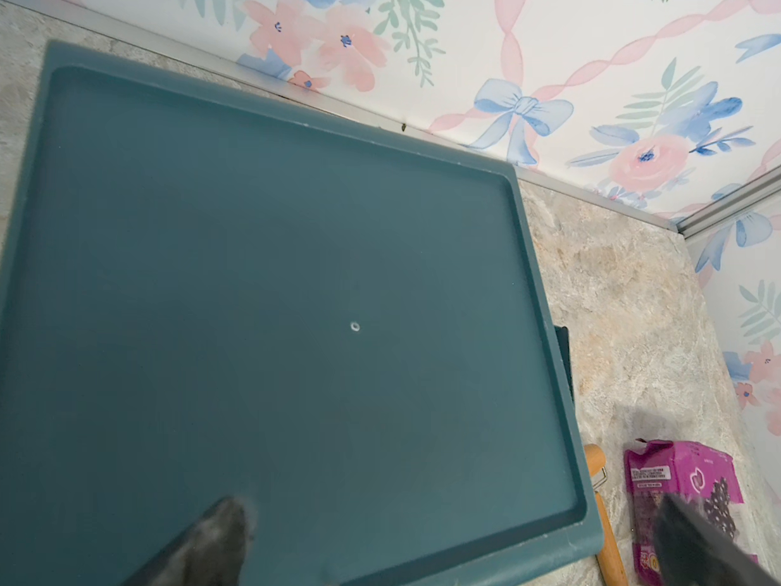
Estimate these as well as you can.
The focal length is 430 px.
Q: Should the end effector go left or right so it's aligned with the wooden roller at [615, 579]?
A: right
Q: in gripper frame, up/down to the wooden roller at [615, 579] (cm)?
A: 36.3 down
Q: What distance separates the wooden roller at [615, 579] from the camera (cm)? Number only.
A: 42.7
